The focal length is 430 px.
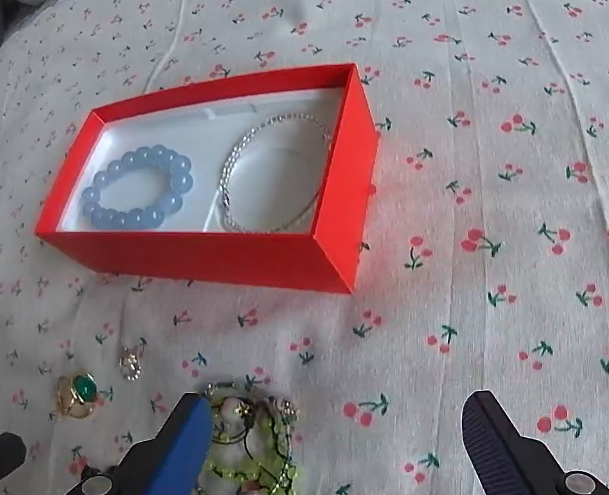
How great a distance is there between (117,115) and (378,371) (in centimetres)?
21.9

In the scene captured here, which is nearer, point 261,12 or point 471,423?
point 471,423

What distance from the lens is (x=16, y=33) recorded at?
18.86 inches

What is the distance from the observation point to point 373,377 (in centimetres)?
16.9

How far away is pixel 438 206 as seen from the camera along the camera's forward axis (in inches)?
7.79

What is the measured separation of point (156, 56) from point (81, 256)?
0.209 meters

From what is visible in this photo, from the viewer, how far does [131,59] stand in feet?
1.191

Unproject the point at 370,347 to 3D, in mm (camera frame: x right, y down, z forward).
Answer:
(27, 42, 175)

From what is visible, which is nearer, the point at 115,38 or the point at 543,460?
the point at 543,460

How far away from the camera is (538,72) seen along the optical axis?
0.692 ft

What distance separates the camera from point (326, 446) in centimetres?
16.3

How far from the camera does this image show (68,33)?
40.9cm

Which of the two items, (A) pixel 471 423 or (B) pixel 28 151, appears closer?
(A) pixel 471 423

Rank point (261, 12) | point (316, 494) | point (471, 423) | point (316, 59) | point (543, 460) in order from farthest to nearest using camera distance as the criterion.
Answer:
point (261, 12) → point (316, 59) → point (316, 494) → point (471, 423) → point (543, 460)

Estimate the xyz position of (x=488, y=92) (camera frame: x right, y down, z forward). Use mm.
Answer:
(101, -89, 214)

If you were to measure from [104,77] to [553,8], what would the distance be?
0.391 meters

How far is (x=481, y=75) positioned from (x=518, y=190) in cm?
8.0

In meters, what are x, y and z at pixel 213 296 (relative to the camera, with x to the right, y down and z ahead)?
(-0.047, 0.025, 0.218)

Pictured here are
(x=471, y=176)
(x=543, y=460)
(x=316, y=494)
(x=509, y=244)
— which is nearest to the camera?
(x=543, y=460)

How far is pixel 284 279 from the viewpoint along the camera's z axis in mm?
192

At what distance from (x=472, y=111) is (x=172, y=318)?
0.643 ft

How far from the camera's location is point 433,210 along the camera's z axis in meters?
0.198

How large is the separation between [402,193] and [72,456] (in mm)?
233
